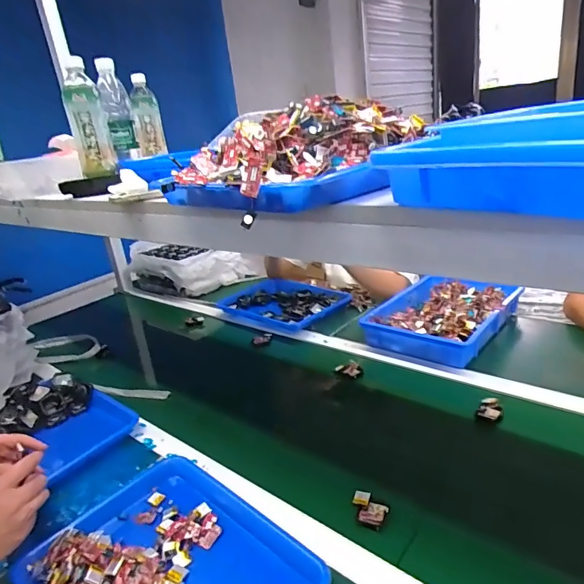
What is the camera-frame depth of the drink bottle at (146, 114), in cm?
102.3
